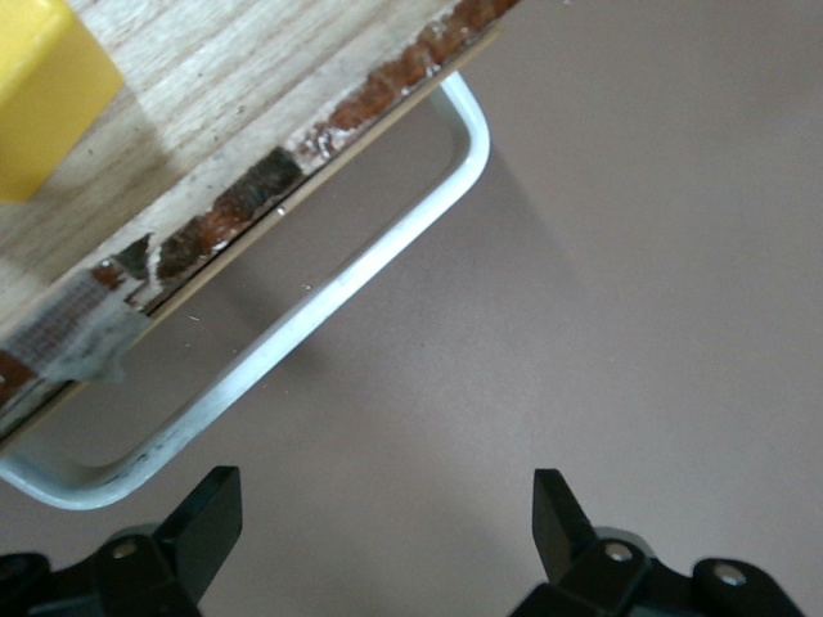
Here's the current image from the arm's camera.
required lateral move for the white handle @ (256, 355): left
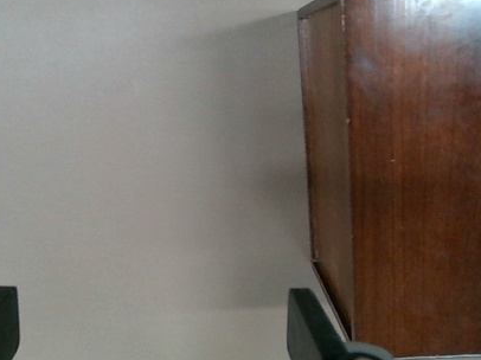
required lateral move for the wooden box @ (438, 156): right
